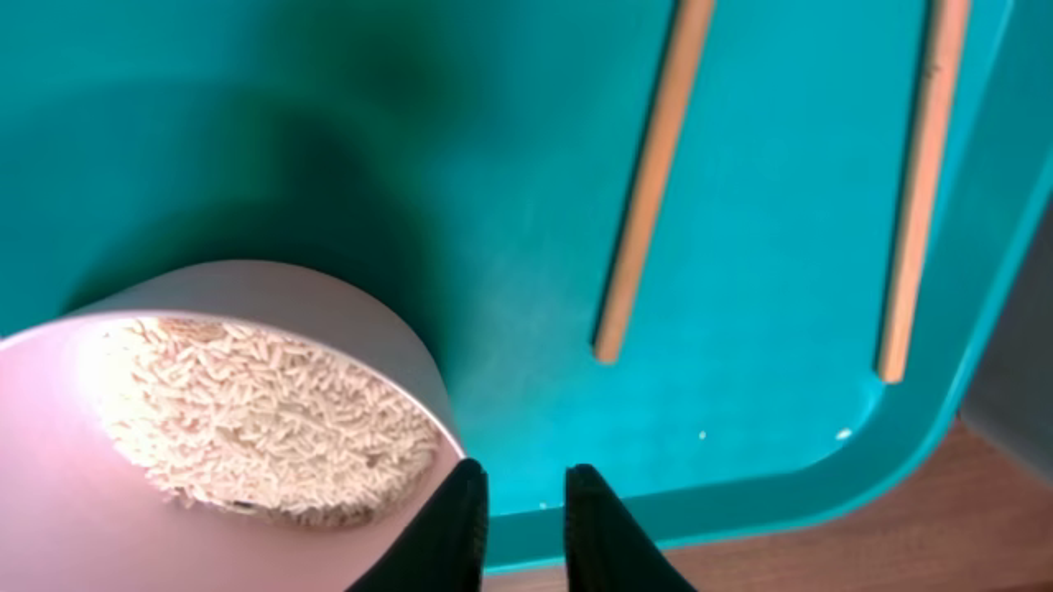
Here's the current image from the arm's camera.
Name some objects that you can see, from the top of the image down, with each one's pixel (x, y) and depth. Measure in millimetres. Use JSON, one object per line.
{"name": "teal tray", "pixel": [466, 165], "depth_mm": 136}
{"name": "wooden chopstick", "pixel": [900, 316], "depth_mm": 169}
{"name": "wooden chopstick", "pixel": [617, 319], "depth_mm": 160}
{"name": "white rice", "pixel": [224, 415], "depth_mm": 149}
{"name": "pink bowl", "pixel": [74, 515], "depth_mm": 145}

